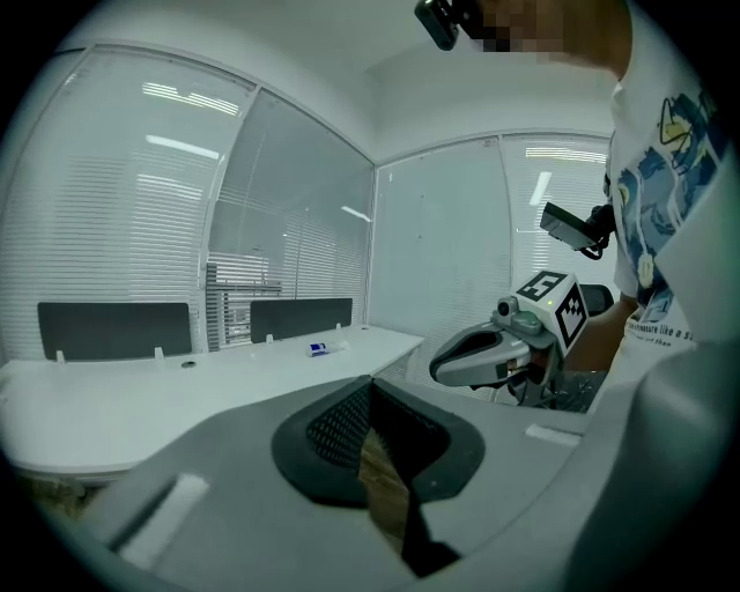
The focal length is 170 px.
Estimate the camera's range to pixel column 467, row 315. I need it in mm.
=> The camera is 1066 millimetres from pixel column 467, row 315.
Distance of pixel column 302, row 367 from the lens in mm?
=> I'd estimate 705 millimetres.
Please tell me the depth of pixel column 474, row 162 as seen from the camera. I need it in mm.
=> Pixel column 474, row 162 sits about 966 millimetres away.
Does pixel column 289, row 143 appear closer to the camera than pixel column 216, row 323 in this picture?
=> no
